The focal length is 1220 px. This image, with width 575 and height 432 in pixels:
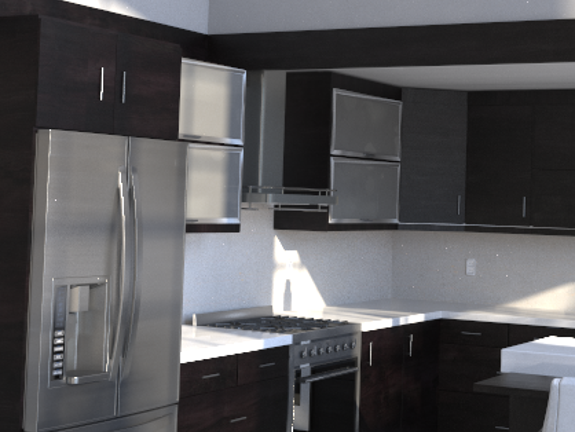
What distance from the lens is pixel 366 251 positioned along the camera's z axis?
8.11 metres

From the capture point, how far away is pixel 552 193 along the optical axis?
7508 millimetres

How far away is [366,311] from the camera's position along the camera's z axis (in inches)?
289

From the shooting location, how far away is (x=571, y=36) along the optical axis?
212 inches

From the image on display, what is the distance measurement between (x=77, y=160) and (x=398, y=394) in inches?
122

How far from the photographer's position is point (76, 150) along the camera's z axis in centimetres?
457

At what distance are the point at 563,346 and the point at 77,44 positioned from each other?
2346mm

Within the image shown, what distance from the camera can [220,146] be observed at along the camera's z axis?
5.96 m

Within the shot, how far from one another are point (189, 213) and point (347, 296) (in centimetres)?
236

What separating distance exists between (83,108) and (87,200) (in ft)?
1.17

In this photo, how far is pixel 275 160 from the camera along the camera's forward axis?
652 centimetres

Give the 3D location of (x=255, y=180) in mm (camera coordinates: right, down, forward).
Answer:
(-167, -186, 6417)

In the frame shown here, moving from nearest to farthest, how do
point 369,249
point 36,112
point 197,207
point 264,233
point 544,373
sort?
point 36,112
point 544,373
point 197,207
point 264,233
point 369,249

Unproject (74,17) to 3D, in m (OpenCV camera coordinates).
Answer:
(-0.95, -0.90, 5.51)

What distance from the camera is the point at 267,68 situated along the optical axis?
20.4ft

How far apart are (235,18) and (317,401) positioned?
2007mm

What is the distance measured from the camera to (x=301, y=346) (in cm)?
610

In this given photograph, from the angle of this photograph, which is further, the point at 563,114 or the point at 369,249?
the point at 369,249

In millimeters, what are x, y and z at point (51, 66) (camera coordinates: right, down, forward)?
(-867, -552, 4530)

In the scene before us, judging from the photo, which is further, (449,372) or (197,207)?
(449,372)

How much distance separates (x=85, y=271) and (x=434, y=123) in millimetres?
3624

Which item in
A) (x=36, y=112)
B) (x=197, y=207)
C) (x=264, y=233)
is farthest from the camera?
(x=264, y=233)
